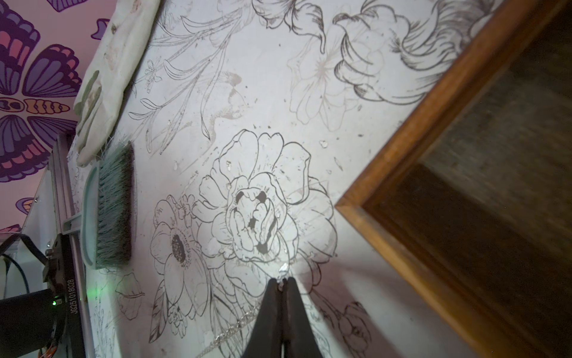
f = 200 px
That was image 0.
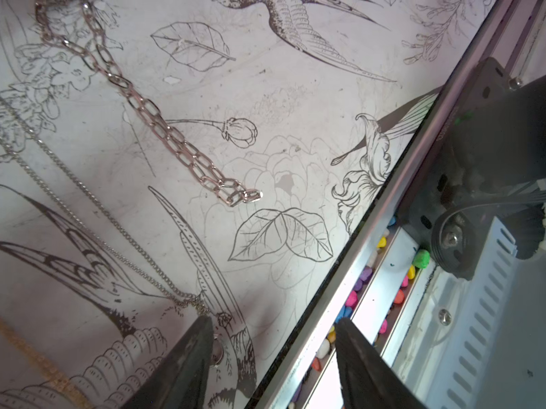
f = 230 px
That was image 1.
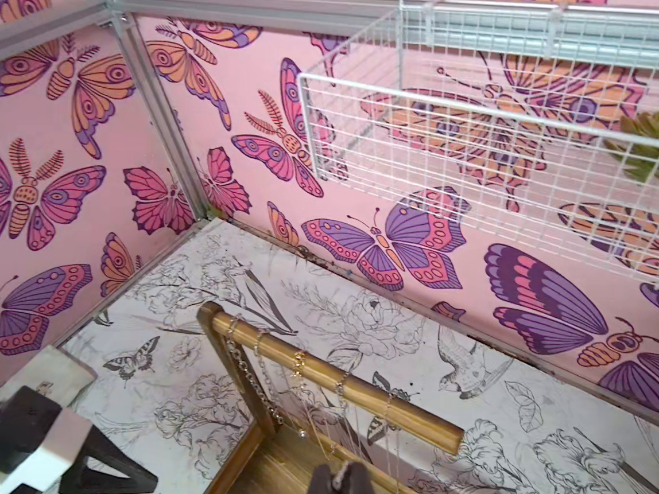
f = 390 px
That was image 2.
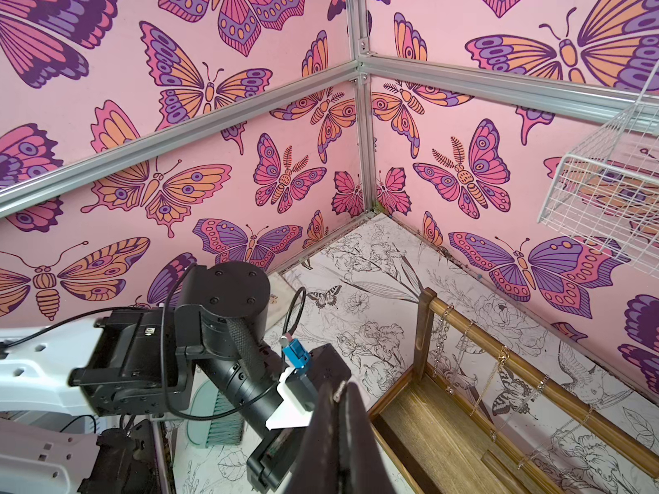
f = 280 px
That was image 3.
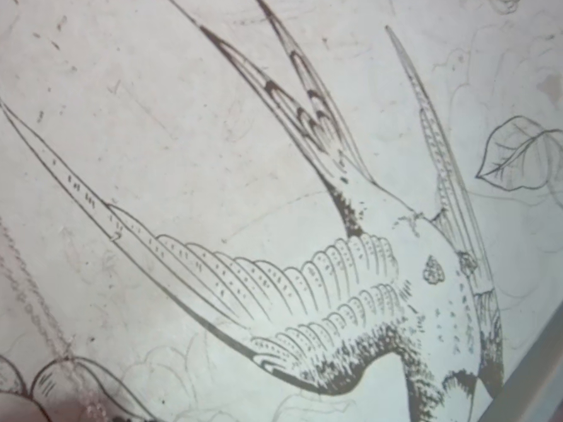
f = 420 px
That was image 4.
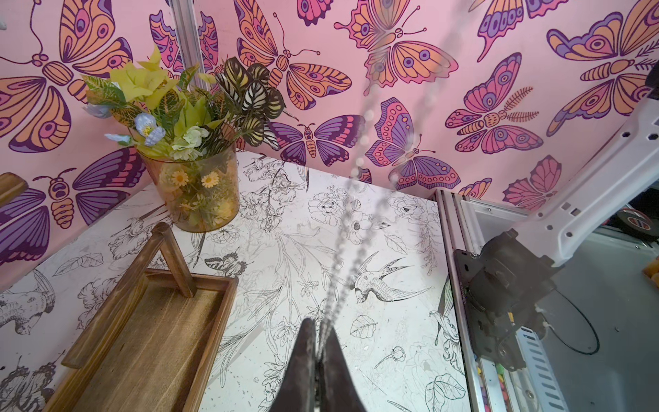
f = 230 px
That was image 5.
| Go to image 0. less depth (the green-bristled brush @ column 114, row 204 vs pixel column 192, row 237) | pixel column 192, row 237 |
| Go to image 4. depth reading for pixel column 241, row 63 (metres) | 0.129 |
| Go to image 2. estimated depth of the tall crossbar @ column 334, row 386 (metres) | 0.285 |
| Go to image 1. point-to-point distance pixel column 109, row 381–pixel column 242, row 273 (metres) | 0.075 |
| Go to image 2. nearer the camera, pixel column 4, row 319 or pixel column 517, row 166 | pixel column 517, row 166 |
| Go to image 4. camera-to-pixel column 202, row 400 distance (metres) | 0.111 |
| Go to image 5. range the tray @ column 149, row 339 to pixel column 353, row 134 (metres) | 0.579 |
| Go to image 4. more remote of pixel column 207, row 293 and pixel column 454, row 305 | pixel column 454, row 305 |
